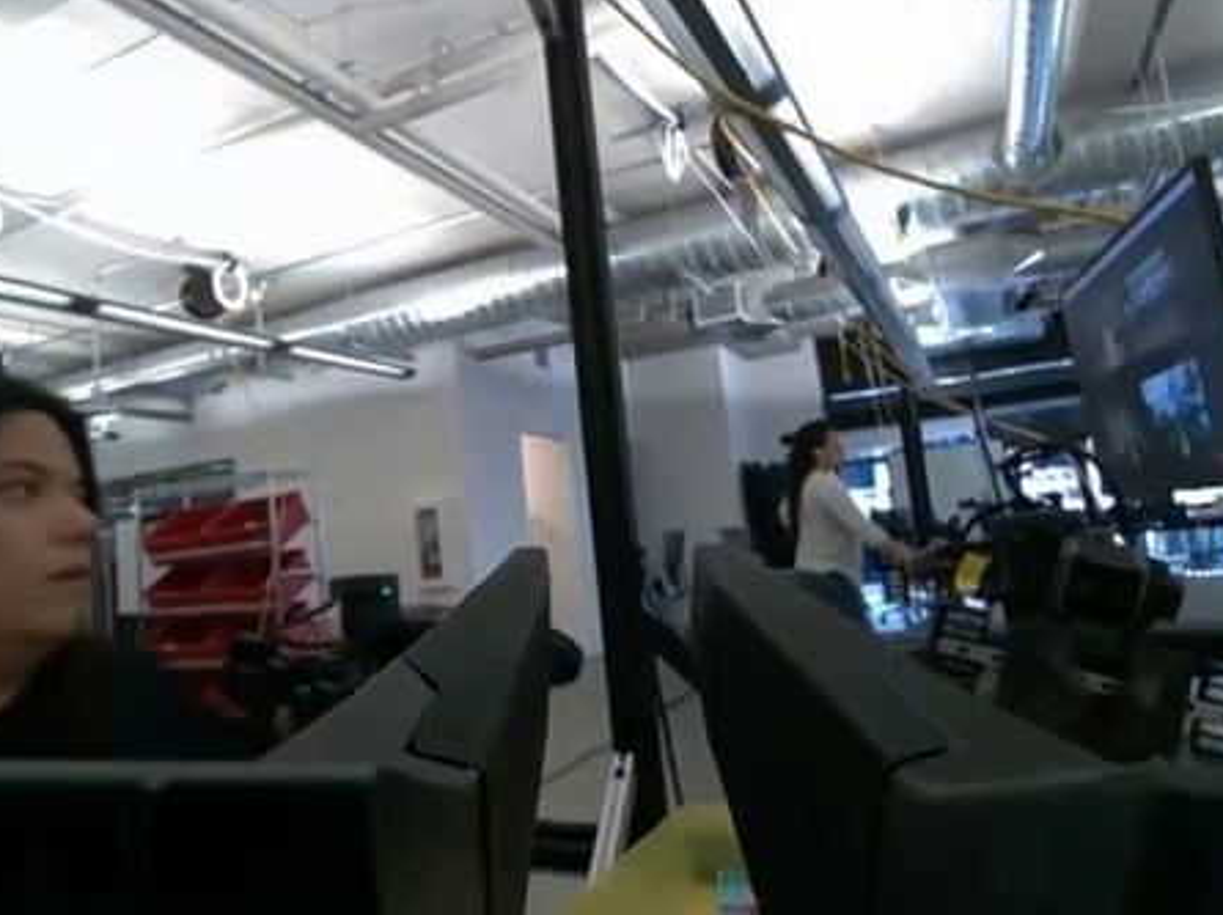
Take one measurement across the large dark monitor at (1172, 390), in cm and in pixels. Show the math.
Real size: about 36.0 cm
Edges: (1135, 219), (1194, 487)
Size in the image = sqrt((1194 - 1135)^2 + (487 - 219)^2) = 274 px
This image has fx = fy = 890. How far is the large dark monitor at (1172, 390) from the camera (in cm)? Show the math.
Depth = focal length * real size / size in the image = 890 * 36.0 / 274 = 116.9 cm
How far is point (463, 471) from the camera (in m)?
5.464
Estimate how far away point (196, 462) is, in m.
5.462
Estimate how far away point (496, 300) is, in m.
4.912
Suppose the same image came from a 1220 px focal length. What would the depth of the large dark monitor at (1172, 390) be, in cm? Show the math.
Depth = focal length * real size / size in the image = 1220 * 36.0 / 274 = 160.3 cm
